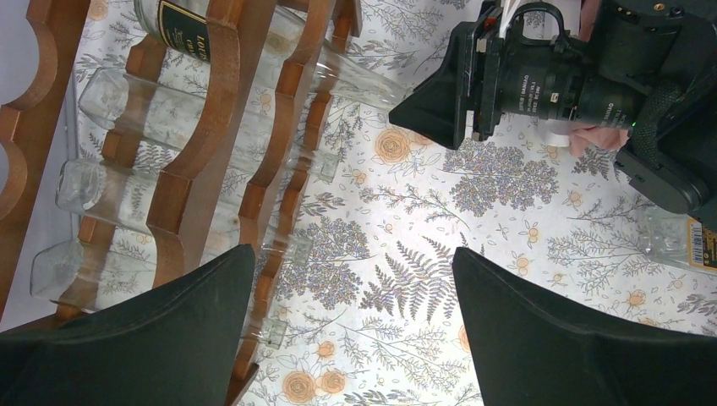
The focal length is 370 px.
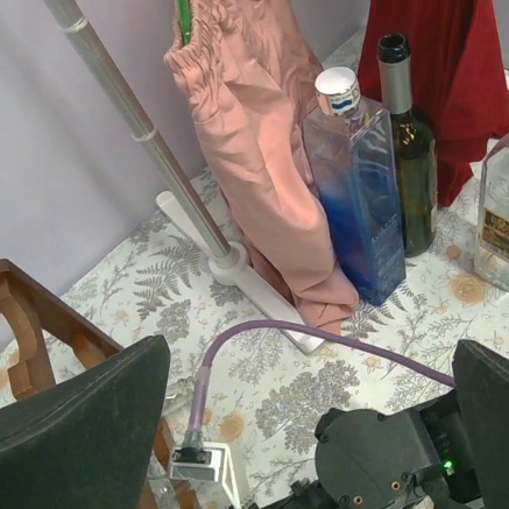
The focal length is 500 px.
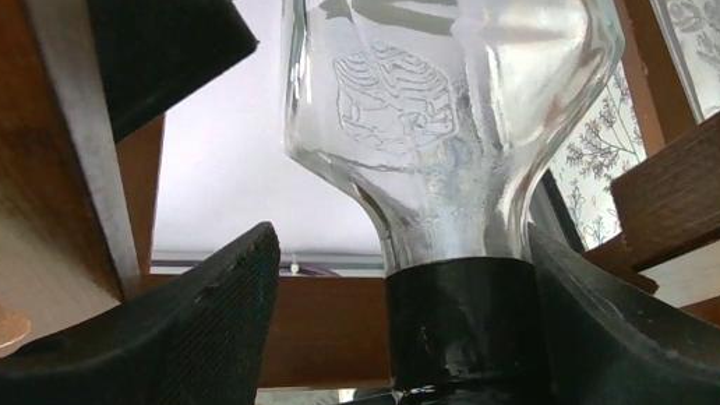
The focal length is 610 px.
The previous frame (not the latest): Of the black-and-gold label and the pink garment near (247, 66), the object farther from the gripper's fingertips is the black-and-gold label.
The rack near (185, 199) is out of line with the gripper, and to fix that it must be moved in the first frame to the right.
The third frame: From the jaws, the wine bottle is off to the right as seen in the photo.
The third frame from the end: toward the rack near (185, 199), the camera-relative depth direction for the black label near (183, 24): closer
